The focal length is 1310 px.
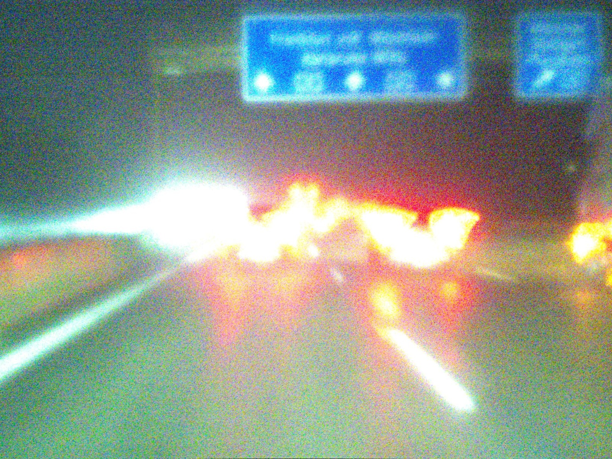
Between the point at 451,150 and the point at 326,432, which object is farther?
the point at 451,150

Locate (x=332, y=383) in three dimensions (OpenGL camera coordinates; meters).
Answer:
(0.23, -1.32, -11.30)

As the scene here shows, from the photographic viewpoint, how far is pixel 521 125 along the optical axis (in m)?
54.3

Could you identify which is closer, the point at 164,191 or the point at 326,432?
the point at 326,432

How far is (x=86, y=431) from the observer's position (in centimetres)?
883

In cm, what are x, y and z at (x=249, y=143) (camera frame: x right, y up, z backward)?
(-234, 353, -5393)

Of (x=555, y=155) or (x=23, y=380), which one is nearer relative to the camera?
(x=23, y=380)

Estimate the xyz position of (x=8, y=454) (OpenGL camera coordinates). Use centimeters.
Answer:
(-184, -138, -808)

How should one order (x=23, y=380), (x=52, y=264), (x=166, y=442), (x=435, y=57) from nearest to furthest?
(x=166, y=442) → (x=23, y=380) → (x=52, y=264) → (x=435, y=57)

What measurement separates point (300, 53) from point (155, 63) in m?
5.97

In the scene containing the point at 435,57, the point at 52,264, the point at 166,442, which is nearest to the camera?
the point at 166,442

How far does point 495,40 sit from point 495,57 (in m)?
0.75

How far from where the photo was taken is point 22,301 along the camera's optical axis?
17864 millimetres

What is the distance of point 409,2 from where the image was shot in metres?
53.7

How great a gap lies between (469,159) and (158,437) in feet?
152

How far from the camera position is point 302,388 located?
1117cm

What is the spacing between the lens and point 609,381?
11.7 meters

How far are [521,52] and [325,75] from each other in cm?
811

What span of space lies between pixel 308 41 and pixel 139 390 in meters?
43.7

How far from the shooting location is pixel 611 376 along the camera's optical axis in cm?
1209

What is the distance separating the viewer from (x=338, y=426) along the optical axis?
9.20 metres

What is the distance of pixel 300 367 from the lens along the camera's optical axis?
12156 millimetres

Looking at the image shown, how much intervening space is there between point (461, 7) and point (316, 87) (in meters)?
6.80
